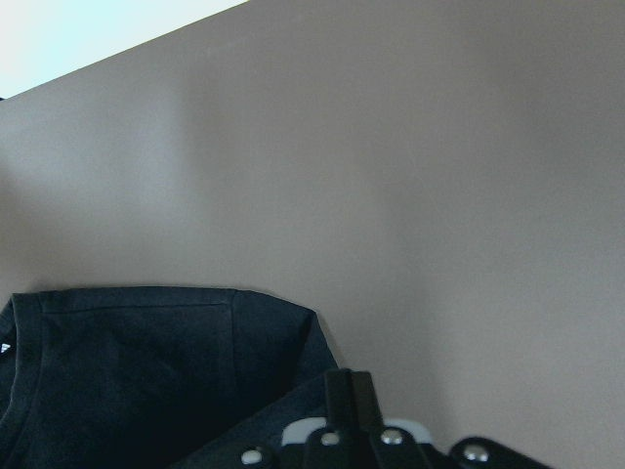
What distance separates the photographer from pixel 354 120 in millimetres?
331

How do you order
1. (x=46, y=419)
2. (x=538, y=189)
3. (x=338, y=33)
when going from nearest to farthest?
(x=46, y=419) → (x=538, y=189) → (x=338, y=33)

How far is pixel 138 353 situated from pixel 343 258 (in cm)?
14.4

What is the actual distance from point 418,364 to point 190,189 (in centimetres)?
19.5

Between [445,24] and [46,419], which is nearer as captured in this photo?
[46,419]

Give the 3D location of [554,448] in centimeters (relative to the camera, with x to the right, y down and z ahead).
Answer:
(13.5, 12.1, 25.1)

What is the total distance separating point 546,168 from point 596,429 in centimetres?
16.5

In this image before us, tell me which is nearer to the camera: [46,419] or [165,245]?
[46,419]

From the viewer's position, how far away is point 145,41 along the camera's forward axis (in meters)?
0.39

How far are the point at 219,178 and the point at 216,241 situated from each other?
0.05 metres

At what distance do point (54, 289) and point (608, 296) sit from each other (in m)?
0.36

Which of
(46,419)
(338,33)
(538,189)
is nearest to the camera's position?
(46,419)

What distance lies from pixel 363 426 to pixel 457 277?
19.8 centimetres

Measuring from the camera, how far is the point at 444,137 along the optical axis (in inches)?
12.69

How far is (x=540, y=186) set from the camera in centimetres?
30.6

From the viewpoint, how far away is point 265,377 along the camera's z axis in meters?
0.27

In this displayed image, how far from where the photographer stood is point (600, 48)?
331 millimetres

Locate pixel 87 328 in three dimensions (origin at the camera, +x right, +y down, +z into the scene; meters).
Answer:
(-0.146, 0.062, 0.291)

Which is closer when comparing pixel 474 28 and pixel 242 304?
pixel 242 304

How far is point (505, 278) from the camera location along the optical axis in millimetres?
288

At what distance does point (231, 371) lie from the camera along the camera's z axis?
0.902ft

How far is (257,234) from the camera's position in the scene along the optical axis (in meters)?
0.31

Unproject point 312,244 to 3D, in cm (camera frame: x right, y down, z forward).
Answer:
(0.0, 0.8, 31.0)
